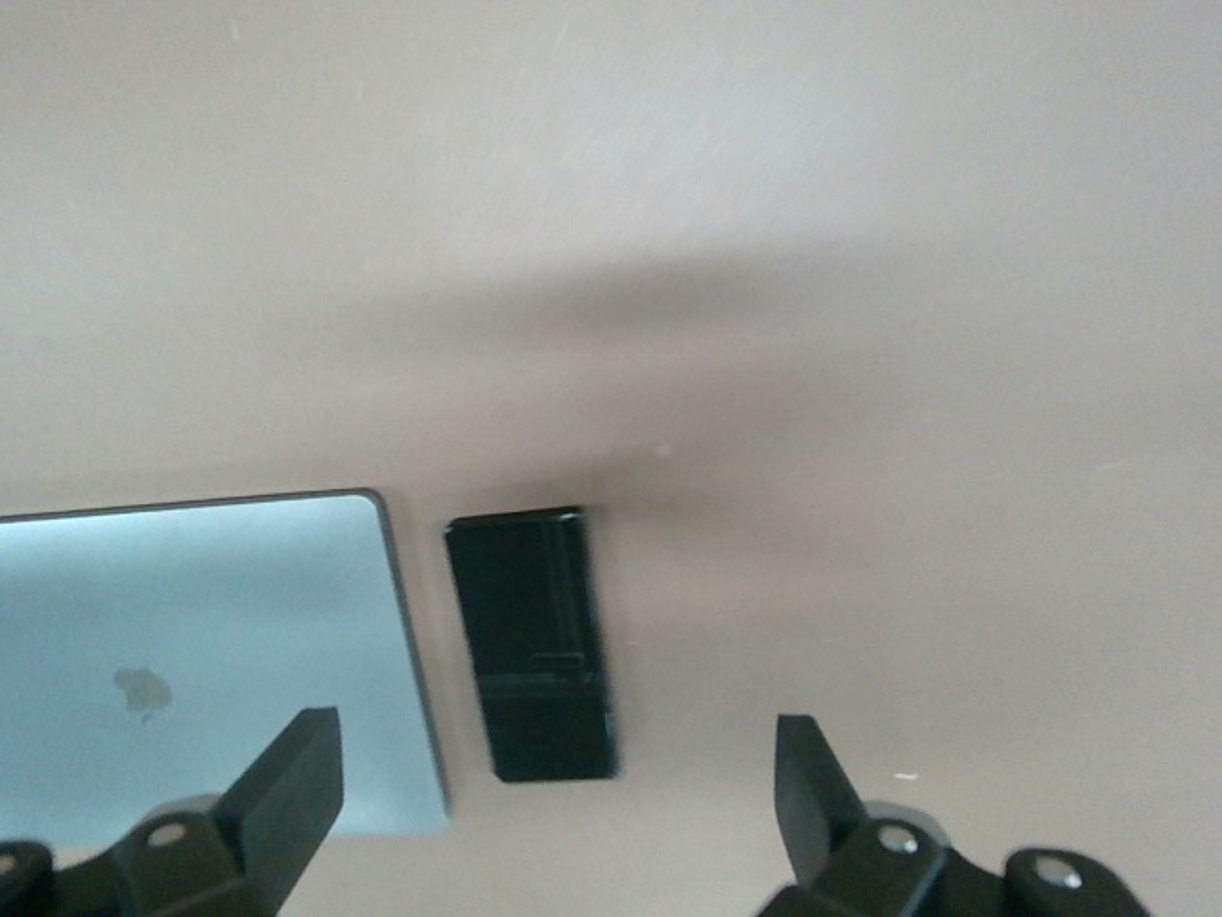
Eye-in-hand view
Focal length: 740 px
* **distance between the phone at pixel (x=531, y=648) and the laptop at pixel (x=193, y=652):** 18.7 cm
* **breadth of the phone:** 7.0 cm
